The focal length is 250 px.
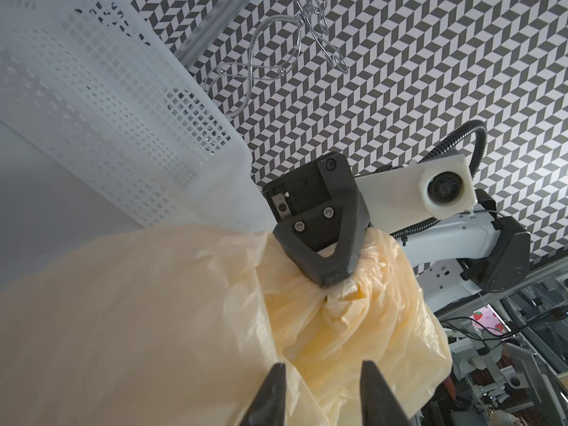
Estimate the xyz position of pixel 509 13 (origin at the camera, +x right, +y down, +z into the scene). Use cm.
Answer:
(49.7, -41.5, 51.6)

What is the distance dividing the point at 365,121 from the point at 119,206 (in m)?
0.576

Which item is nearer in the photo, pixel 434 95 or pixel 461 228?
pixel 461 228

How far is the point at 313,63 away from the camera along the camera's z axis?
2.132ft

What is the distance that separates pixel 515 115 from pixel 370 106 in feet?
1.120

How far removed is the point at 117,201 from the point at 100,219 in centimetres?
3.1

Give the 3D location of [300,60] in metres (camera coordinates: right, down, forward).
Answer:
(0.049, -0.371, 0.658)

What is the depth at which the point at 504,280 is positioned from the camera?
0.312m

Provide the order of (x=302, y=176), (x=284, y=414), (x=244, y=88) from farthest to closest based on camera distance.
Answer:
1. (x=244, y=88)
2. (x=302, y=176)
3. (x=284, y=414)

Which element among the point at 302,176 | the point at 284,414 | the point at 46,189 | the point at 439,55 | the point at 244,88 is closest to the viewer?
the point at 284,414

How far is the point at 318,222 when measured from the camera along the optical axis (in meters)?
0.165

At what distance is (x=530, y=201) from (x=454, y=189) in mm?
691

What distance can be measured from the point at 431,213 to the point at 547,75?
2.254 feet

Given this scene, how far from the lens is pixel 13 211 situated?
25.5cm

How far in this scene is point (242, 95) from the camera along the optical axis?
715mm

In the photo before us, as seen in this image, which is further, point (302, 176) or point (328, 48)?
point (328, 48)

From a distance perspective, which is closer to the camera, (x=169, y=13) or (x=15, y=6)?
(x=15, y=6)

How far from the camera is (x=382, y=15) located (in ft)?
1.923

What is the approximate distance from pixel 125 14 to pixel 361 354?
0.540 meters

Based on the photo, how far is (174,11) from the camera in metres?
0.609

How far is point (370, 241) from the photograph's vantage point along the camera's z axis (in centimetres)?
14.0

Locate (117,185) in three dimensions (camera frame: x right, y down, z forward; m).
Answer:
(-0.214, -0.032, 0.346)

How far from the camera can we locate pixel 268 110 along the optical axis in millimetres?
708
